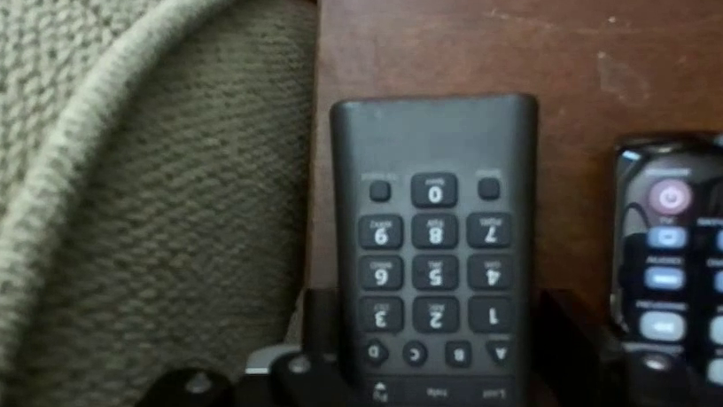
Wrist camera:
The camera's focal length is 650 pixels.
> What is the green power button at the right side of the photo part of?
The power button there is pinkish red, not green, and it is part of a shiny black remote.
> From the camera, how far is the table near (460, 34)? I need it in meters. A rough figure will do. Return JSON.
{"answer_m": 0.19}
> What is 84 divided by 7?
It is 12
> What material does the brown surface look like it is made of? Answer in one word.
Wood
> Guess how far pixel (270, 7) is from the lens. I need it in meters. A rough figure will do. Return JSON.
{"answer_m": 0.20}
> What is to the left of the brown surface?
Something covered in textured beige-green fabric is to the left of it.
